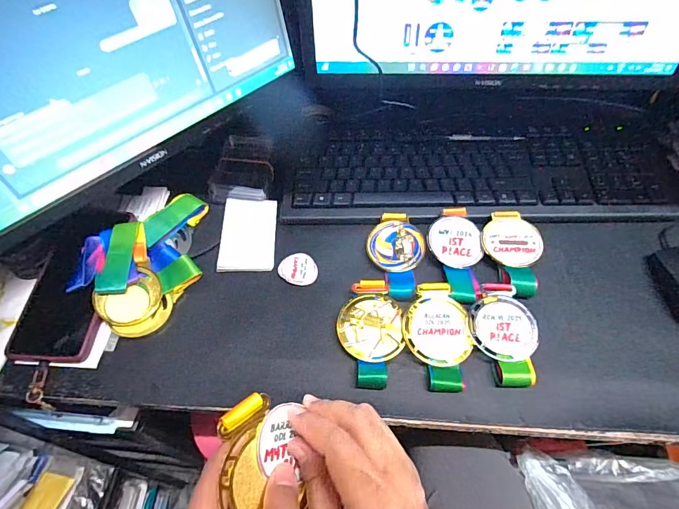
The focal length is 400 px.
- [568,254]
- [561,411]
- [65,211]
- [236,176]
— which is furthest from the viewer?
[236,176]

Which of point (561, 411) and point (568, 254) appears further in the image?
point (568, 254)

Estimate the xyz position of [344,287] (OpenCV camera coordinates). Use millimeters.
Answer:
(5, 34, 415)

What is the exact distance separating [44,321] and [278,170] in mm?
306

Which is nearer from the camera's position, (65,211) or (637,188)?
(65,211)

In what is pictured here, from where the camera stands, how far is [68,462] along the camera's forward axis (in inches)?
21.45

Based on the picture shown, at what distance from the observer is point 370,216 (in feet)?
1.491

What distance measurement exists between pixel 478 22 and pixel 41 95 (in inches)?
16.98

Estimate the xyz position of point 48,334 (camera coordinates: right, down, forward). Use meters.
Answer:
(-0.318, 0.088, 0.435)

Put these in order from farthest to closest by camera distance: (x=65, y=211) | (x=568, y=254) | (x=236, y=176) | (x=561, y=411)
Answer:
(x=236, y=176)
(x=568, y=254)
(x=65, y=211)
(x=561, y=411)

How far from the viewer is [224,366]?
378 millimetres

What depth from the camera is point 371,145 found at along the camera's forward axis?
0.506 meters

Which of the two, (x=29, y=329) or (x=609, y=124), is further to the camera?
(x=609, y=124)

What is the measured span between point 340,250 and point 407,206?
97 millimetres

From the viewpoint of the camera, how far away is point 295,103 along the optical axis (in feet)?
1.623

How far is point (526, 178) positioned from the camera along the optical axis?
0.475 m

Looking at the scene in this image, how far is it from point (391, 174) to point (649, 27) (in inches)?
12.40

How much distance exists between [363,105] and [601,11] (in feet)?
0.888

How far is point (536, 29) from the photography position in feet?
1.443

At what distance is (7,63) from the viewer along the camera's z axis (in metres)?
0.307

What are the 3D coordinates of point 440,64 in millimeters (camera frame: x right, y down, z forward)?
(119, -225, 471)

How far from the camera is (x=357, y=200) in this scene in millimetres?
469

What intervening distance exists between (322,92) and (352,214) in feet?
0.540
